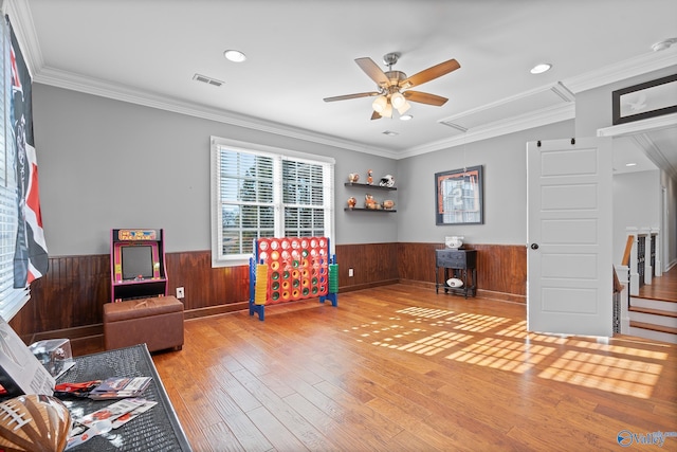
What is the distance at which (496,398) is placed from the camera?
2.04 metres

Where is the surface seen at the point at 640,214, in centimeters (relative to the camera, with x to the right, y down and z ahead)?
(631, -24, 670)

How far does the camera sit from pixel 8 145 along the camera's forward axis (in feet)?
6.64

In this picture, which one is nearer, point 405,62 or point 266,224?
point 405,62

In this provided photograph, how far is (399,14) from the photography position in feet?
7.66

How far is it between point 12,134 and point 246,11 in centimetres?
176

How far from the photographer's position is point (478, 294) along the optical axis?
5.13 metres

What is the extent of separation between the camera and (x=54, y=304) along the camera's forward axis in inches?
123

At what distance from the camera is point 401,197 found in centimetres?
646

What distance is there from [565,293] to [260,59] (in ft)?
12.2

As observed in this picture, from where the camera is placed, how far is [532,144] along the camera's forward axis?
332 cm

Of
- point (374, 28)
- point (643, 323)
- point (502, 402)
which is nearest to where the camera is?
point (502, 402)

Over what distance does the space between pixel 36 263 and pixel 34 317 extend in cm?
99

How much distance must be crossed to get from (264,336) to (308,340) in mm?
491

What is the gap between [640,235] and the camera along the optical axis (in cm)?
455

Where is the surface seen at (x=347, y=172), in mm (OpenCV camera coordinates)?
(160, -962, 5711)

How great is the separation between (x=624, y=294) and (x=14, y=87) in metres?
5.72

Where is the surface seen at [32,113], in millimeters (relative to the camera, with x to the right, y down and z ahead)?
(-2768, -1014, 2896)

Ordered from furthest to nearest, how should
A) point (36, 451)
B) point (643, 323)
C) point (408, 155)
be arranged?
point (408, 155) > point (643, 323) > point (36, 451)

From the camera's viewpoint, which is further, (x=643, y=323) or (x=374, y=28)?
(x=643, y=323)

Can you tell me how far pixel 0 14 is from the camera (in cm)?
183

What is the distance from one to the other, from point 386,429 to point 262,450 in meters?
0.65
